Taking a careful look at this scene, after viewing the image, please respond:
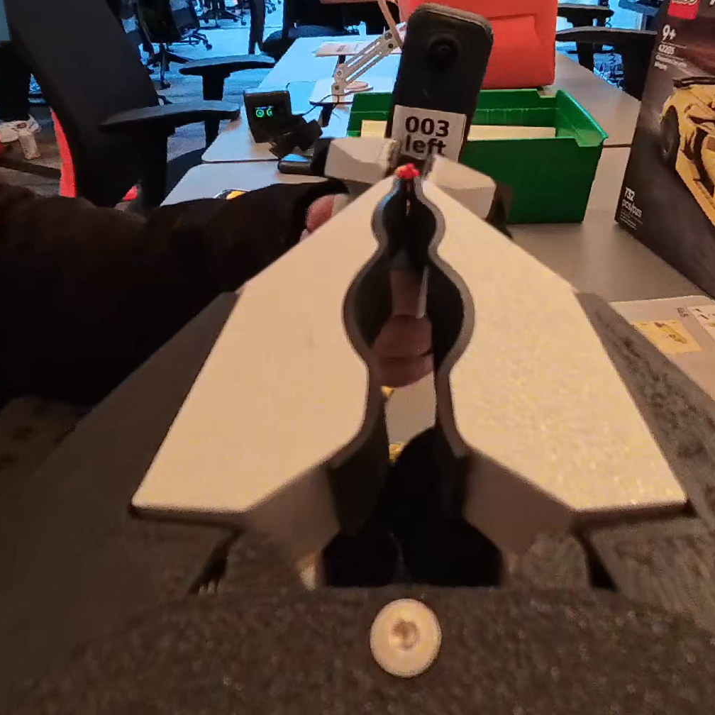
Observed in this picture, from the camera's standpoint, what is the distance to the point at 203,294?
1.232 ft

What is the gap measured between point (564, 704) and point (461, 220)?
0.265 feet

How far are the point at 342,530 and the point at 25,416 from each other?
37.7cm

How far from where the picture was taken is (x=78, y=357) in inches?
15.85

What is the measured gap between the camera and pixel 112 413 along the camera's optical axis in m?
0.082

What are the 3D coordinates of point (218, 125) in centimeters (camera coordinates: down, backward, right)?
(-68.4, -159.8, -39.8)

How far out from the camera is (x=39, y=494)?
74 millimetres

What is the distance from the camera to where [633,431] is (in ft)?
0.237

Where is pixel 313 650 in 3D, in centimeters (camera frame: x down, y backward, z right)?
(2.4, -5.6, -0.3)

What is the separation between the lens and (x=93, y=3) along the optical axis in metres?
1.221

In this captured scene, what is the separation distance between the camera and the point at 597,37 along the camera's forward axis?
37.62 inches

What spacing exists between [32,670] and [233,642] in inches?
0.74

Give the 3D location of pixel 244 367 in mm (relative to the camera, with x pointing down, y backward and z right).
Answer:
(0, -86, -16)

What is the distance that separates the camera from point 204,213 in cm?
38.0

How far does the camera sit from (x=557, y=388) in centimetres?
7.8
